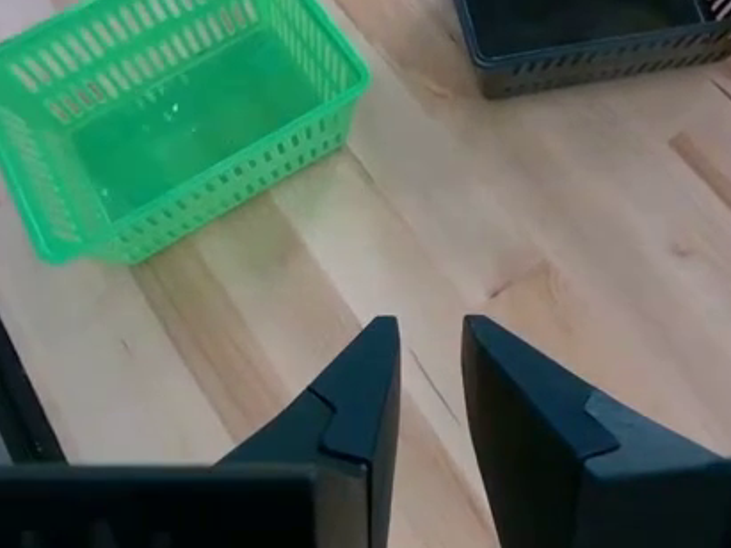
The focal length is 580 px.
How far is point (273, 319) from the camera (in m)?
0.275
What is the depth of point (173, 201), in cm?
24.3
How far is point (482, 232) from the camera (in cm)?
28.3
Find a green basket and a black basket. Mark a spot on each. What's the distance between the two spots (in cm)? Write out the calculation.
Green basket: at (171, 95), depth ~ 31.3 cm
Black basket: at (591, 6), depth ~ 31.8 cm
Gap in the image plane ~ 23.4 cm
Depth gap = 31.8 - 31.3 = 0.5 cm
Total distance = sqrt(gap in the image plane**2 + depth gap**2) = sqrt(23.4**2 + 0.5**2) = 23.4 cm
